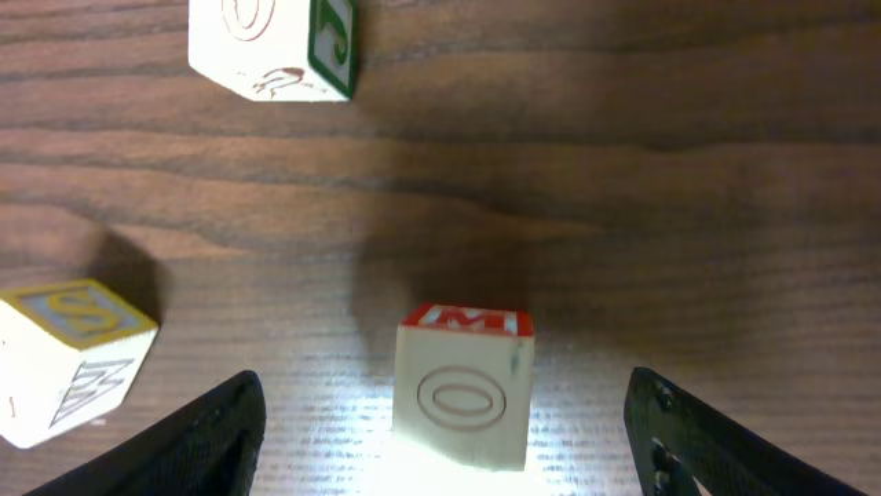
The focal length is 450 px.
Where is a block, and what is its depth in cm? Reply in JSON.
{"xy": [77, 336], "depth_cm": 11.8}
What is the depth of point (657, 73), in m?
0.117
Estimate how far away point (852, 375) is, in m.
0.112
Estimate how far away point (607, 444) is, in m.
0.122
